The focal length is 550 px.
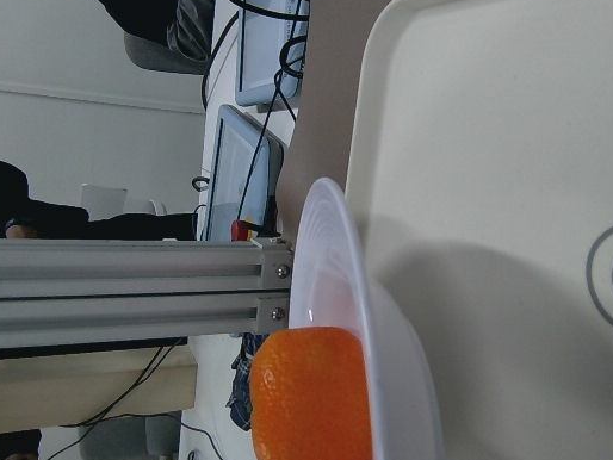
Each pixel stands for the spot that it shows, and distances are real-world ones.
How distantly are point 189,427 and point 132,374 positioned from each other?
0.559 ft

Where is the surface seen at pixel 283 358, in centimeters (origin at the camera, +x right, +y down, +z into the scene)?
(-0.8, 4.5, 19.8)

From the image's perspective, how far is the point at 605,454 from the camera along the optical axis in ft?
0.58

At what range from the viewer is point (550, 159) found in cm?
19.9

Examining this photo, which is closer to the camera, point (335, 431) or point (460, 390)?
point (335, 431)

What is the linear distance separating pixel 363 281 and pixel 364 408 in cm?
4.8

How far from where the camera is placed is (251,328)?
409 millimetres

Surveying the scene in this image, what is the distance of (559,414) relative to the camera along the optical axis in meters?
0.19

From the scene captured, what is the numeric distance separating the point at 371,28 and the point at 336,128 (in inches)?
2.62

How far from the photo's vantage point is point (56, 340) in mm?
353

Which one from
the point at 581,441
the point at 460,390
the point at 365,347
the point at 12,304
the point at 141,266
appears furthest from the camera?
the point at 141,266

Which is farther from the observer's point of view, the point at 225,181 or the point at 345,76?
the point at 225,181

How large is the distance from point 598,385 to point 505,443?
0.174 ft

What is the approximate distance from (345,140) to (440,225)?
4.27 inches

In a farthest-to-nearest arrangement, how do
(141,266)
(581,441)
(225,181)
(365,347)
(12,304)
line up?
(225,181) > (141,266) > (12,304) > (581,441) > (365,347)

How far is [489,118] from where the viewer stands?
0.746ft

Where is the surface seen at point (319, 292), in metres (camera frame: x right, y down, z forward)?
(0.007, 0.034, 0.299)

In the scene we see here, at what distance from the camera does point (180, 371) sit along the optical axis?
3.450ft

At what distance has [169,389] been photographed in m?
1.05

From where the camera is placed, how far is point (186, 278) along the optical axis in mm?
383

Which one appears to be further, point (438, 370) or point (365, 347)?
point (438, 370)

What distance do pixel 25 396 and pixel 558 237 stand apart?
984mm

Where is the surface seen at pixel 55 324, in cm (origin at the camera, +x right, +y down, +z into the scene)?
(-15.5, 5.8, 35.1)
